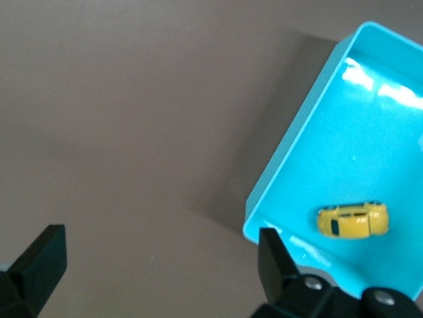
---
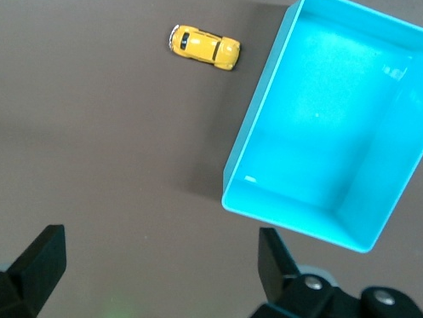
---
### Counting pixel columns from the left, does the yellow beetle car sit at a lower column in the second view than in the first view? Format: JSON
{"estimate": "yes"}

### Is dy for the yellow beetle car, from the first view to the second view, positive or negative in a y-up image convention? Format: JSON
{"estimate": "positive"}

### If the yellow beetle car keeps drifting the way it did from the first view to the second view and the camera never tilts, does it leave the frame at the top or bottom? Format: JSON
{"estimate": "top"}

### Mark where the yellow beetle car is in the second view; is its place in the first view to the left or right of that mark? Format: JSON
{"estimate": "right"}

